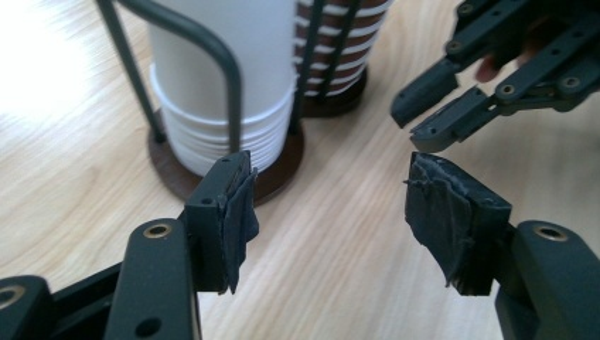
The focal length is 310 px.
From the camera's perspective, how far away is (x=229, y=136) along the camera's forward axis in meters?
0.135

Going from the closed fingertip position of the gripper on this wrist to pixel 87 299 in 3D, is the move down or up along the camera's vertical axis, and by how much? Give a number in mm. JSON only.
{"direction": "down", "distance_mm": 19}

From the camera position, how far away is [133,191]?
19.4cm

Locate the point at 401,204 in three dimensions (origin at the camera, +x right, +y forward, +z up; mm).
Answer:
(73, 221, -25)

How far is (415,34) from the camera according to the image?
12.99 inches

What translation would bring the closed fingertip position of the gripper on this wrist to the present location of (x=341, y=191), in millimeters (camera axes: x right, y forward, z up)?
(20, 105, -8)

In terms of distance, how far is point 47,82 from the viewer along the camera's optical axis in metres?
0.225

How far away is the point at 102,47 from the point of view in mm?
250

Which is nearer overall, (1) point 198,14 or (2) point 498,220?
(2) point 498,220

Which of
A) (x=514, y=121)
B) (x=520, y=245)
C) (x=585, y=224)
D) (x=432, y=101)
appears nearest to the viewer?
(x=520, y=245)

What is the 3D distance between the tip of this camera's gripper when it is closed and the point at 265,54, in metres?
0.064

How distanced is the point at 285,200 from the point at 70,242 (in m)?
0.127

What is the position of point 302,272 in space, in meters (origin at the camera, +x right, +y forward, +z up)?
(0.001, 0.186, -0.062)

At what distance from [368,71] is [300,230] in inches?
6.17

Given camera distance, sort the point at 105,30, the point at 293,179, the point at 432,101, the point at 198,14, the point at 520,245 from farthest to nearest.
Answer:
the point at 105,30
the point at 293,179
the point at 432,101
the point at 198,14
the point at 520,245

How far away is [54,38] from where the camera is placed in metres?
0.247

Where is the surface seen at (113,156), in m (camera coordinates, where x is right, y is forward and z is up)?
(-0.124, 0.204, 0.009)

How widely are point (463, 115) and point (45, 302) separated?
0.167m

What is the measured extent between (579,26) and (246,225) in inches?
6.59

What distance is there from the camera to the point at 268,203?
20.5cm

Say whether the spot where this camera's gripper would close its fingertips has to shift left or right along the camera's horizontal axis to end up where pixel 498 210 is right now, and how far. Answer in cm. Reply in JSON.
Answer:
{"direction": "right", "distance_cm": 3.4}

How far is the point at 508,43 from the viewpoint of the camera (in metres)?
0.173

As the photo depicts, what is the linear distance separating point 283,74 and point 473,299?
0.181 meters

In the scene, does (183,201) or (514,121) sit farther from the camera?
(514,121)

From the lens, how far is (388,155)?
0.792 feet

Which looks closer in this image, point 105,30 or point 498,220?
point 498,220

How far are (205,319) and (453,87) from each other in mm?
188
